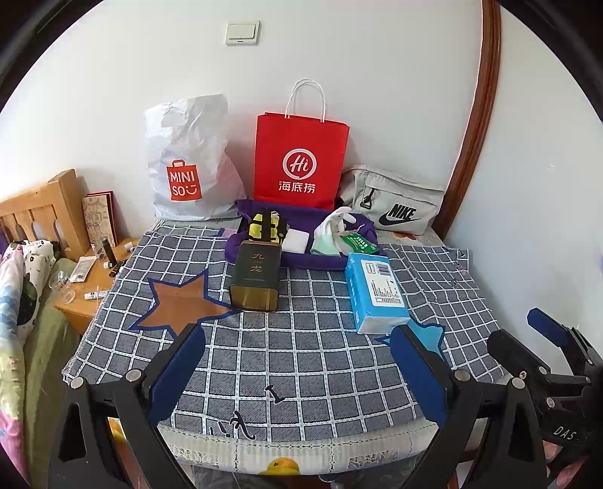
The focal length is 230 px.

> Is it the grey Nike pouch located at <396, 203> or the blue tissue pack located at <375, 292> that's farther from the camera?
grey Nike pouch
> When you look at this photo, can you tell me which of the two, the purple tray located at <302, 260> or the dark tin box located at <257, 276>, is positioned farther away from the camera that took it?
purple tray
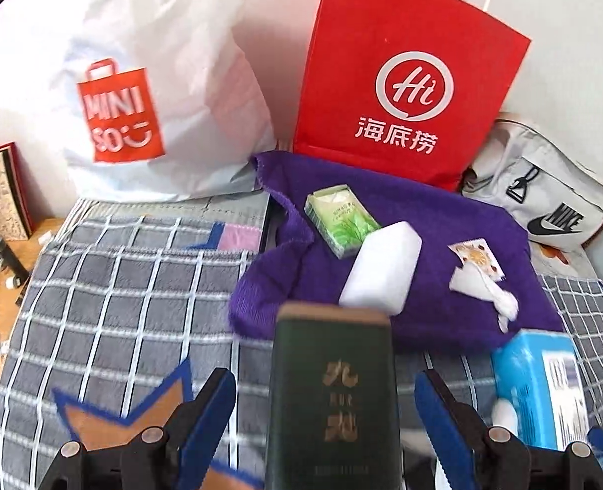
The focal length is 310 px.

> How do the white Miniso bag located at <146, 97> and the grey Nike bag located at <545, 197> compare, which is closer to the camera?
white Miniso bag
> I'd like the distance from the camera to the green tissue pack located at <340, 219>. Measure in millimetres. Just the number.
302
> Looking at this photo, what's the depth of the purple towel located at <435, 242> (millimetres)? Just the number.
349
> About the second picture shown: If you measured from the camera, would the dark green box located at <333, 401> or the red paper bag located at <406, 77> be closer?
dark green box
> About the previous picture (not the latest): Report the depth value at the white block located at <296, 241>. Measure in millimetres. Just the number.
506
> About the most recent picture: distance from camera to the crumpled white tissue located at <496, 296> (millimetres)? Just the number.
288
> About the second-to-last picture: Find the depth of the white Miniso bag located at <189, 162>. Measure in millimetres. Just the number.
434
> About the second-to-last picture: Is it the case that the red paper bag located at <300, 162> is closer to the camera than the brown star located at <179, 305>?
Nope.
